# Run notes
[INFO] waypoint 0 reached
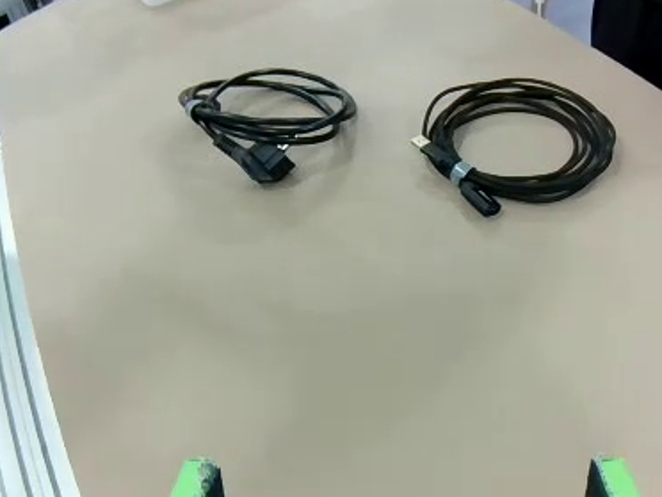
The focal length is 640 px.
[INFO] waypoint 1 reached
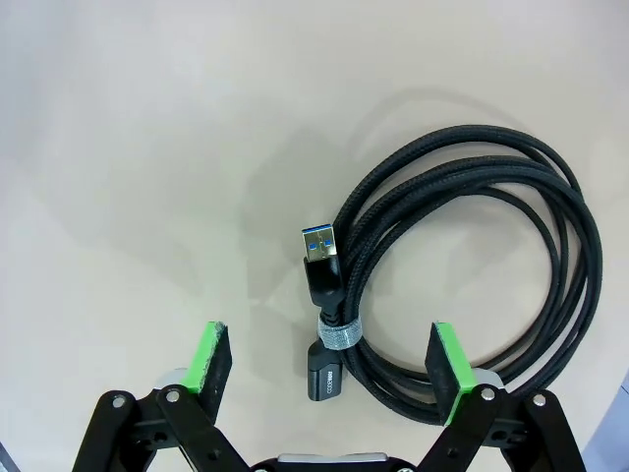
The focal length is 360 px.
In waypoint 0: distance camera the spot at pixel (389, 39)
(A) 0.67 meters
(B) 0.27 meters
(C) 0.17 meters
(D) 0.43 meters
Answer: A
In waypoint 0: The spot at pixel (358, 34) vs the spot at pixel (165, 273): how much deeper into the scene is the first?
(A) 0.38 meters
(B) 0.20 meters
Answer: B
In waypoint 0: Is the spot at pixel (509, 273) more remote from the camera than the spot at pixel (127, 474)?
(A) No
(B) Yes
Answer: B
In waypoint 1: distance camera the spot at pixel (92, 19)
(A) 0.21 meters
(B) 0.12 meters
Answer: B
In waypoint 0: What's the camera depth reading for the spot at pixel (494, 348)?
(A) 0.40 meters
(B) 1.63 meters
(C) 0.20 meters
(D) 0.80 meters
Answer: A
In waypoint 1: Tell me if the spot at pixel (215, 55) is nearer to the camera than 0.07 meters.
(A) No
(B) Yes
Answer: A
